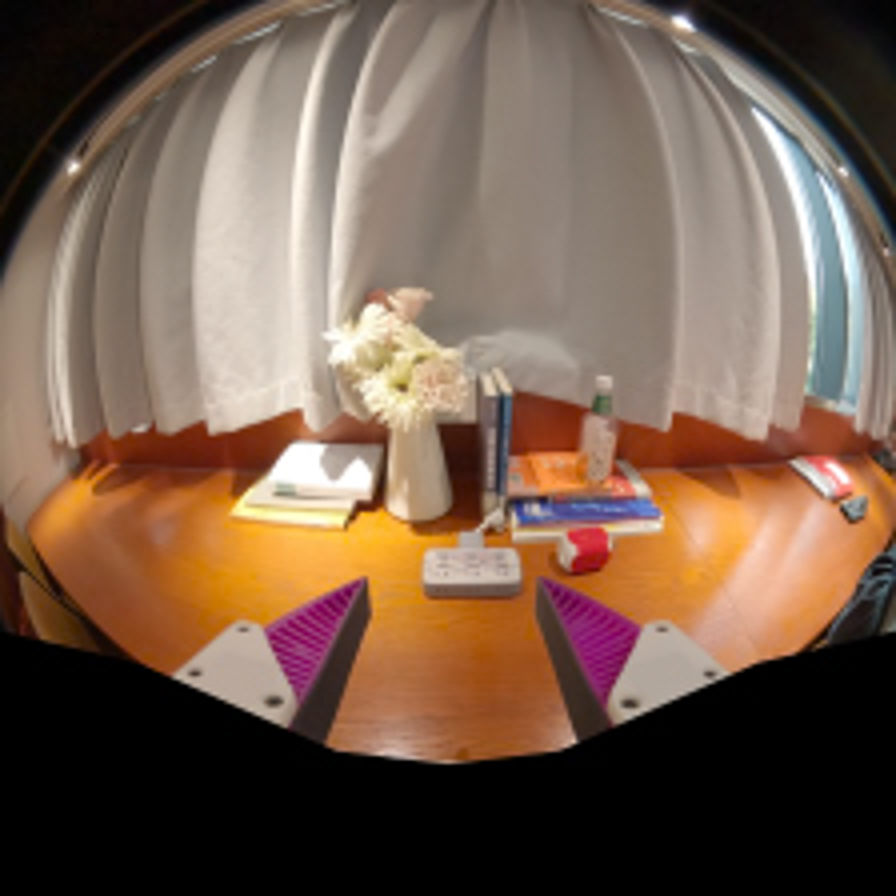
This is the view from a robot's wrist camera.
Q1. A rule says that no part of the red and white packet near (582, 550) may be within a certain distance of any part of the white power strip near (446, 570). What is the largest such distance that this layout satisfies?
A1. 70 millimeters.

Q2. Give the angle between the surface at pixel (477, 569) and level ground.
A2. 1 deg.

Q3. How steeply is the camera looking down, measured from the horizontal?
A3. 26 deg.

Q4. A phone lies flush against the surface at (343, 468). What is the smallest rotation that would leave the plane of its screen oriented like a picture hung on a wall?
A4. 81 deg.

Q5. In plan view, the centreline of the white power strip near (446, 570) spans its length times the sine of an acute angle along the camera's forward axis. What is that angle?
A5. 3 deg.

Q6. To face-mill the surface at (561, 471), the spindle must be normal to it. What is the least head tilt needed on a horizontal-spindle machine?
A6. 89 deg.

